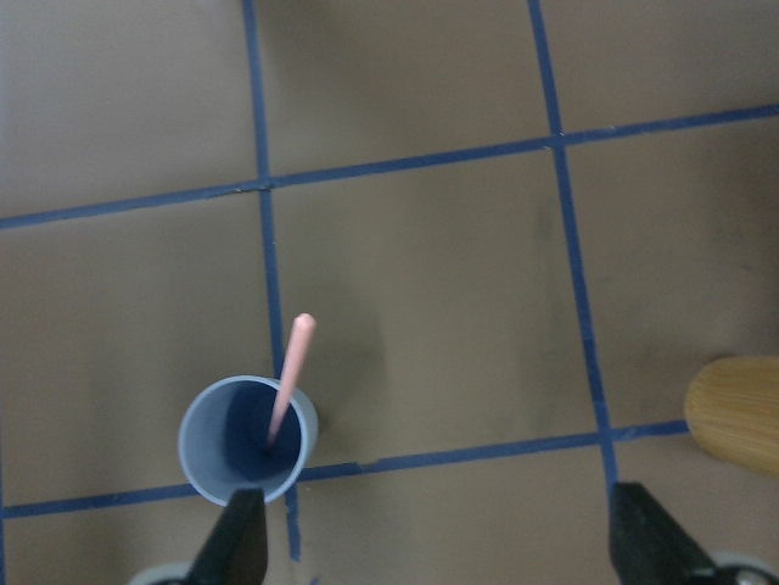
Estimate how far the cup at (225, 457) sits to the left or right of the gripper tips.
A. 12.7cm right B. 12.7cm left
B.
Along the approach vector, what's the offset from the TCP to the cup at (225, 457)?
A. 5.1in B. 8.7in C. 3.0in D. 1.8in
B.
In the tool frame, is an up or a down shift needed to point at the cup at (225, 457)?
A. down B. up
A.
